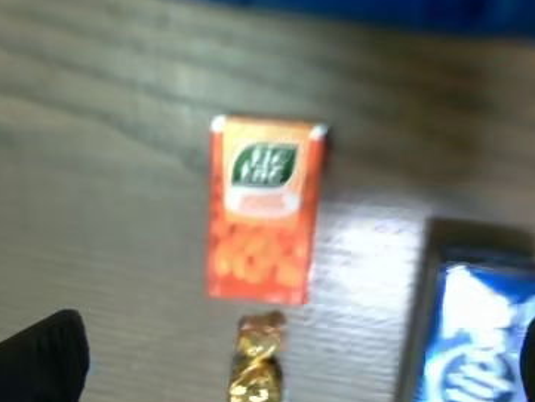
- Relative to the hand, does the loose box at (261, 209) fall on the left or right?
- left
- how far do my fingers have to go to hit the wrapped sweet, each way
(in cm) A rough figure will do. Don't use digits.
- left two centimetres / down eight centimetres / forward six centimetres
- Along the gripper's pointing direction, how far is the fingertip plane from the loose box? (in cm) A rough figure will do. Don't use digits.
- seven centimetres
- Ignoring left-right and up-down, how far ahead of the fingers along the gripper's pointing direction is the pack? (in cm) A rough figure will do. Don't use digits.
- five centimetres
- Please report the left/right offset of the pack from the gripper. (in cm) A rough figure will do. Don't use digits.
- right five centimetres
